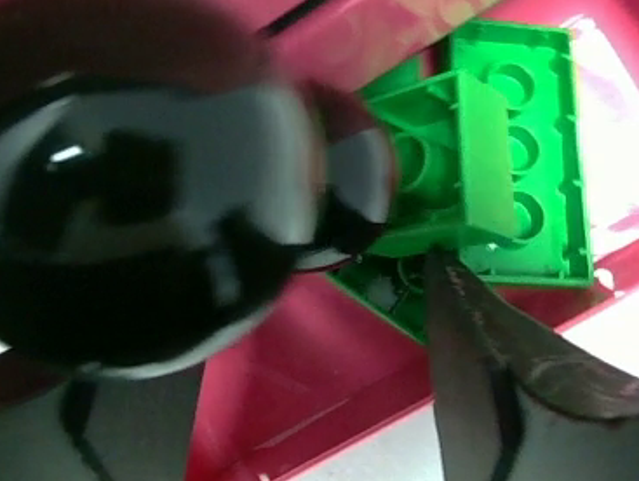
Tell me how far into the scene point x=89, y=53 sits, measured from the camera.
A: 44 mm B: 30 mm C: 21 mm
A
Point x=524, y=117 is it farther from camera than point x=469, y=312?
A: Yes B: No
A
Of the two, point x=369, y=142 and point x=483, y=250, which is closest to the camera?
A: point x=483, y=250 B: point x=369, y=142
B
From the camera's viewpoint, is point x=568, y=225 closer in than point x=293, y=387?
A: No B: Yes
B
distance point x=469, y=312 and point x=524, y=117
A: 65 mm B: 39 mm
A
